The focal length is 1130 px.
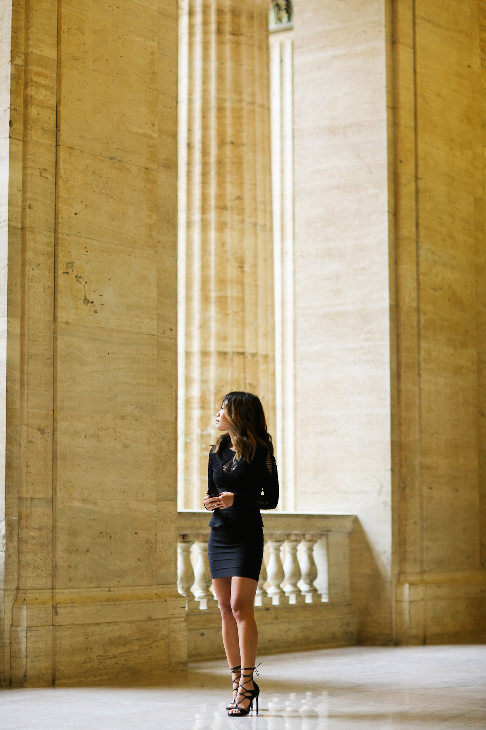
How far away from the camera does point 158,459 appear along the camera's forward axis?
10297 mm

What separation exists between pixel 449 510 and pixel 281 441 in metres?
10.2

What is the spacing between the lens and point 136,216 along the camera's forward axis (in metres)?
10.3

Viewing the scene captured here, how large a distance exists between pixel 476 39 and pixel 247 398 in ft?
30.1

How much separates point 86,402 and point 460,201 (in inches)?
266

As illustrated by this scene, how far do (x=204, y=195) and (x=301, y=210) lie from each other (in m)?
4.62

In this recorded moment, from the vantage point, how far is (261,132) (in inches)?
739

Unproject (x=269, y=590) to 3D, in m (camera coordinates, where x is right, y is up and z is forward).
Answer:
(0.29, -2.45, 12.23)

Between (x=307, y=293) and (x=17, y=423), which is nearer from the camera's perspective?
(x=17, y=423)

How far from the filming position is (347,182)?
13.8 meters

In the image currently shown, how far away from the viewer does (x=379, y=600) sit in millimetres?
13086

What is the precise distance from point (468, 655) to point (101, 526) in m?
4.34

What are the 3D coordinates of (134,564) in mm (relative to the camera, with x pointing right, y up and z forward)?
(-956, -1763, 9961)

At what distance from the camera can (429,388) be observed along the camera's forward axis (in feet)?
44.6

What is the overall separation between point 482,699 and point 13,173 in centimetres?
556

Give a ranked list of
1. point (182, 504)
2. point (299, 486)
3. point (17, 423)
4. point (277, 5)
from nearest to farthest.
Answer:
point (17, 423) < point (299, 486) < point (182, 504) < point (277, 5)

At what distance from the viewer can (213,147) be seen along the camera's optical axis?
18.5m

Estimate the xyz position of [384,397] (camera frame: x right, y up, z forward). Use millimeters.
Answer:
(1653, -383, 13164)

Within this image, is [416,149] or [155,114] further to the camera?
[416,149]

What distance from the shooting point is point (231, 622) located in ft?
25.1

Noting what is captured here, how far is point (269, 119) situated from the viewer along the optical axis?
1902 centimetres

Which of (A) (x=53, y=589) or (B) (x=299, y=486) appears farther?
(B) (x=299, y=486)

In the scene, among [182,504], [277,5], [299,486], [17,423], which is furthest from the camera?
[277,5]
